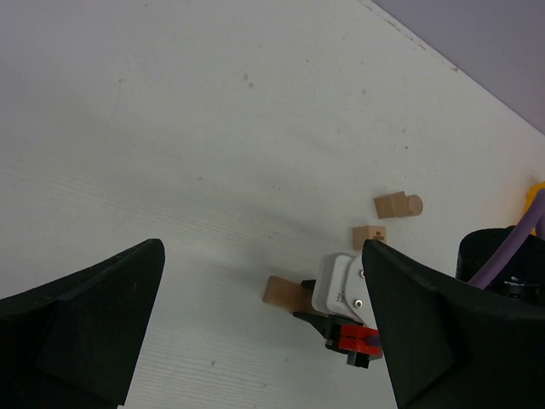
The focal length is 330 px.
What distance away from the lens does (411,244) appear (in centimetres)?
48.6

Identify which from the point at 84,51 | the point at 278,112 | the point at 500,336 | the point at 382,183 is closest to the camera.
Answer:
the point at 500,336

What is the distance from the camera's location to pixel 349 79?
0.469 meters

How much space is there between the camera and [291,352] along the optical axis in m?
0.374

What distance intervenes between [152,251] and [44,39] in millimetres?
292

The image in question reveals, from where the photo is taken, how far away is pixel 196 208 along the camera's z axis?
1.131 feet

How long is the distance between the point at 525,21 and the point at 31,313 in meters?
0.660

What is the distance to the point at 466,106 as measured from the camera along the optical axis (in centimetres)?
59.2

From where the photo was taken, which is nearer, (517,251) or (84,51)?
(517,251)

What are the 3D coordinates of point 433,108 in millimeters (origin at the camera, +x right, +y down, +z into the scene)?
(260, -164, 549)

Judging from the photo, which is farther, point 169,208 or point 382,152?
point 382,152

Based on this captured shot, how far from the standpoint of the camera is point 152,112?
33.7 centimetres

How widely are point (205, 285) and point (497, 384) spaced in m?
0.303

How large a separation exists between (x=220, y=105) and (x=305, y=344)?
0.954 feet

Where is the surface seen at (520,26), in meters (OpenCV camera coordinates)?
(0.365, -0.271, 0.494)

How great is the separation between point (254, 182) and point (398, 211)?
0.653ft

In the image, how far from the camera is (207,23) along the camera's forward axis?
1.242 ft

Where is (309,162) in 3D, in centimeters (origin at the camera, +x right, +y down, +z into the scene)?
(4.0, -5.7, 41.9)

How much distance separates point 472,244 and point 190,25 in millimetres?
356

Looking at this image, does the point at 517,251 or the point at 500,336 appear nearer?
the point at 500,336

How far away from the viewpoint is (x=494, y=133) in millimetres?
624

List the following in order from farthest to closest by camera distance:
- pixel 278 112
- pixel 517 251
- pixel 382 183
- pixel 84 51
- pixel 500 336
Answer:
pixel 382 183
pixel 278 112
pixel 84 51
pixel 517 251
pixel 500 336

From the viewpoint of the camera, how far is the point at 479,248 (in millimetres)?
234
